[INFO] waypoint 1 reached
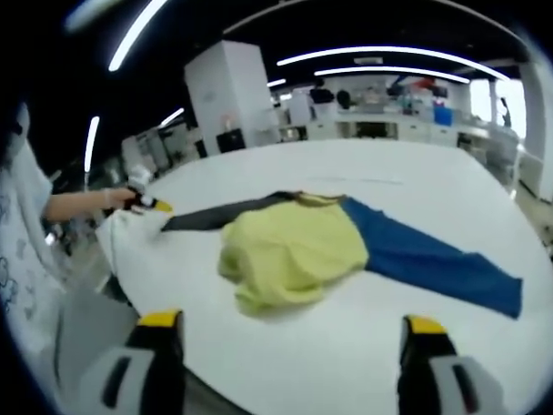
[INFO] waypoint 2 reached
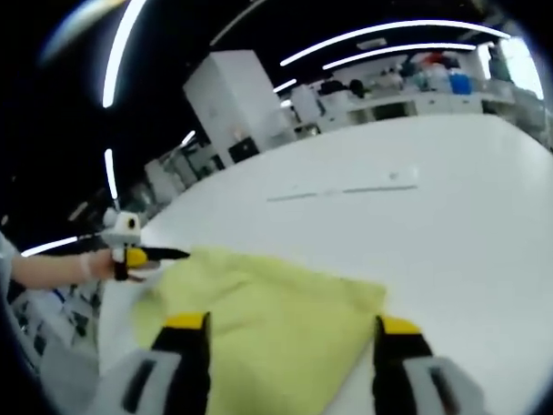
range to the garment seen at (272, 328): 14 cm
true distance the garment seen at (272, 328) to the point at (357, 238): 13 cm
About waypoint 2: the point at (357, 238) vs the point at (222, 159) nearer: the point at (357, 238)
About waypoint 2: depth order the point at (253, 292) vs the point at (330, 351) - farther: the point at (253, 292)
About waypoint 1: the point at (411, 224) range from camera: 30 cm
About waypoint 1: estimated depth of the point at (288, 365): 16 cm
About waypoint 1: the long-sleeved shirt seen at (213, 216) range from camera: 52 cm
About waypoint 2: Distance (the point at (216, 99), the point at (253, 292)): 313 cm
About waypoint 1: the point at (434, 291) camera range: 18 cm
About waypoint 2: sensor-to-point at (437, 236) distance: 14 cm
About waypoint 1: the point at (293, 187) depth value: 57 cm
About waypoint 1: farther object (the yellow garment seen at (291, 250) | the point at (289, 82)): the point at (289, 82)
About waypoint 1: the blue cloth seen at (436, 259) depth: 21 cm
